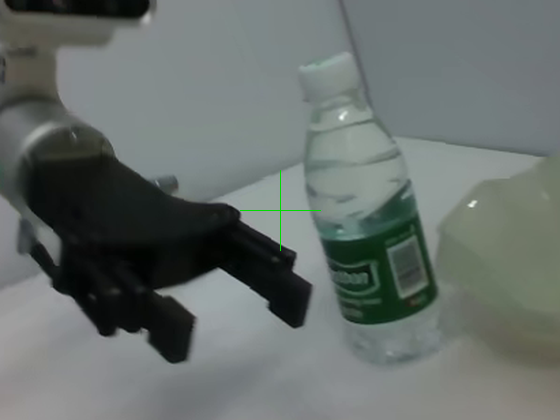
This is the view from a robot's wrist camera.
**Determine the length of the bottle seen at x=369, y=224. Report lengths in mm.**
176 millimeters.

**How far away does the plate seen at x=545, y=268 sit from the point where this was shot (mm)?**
519 millimeters.

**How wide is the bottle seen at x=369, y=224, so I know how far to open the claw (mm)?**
58 millimeters.

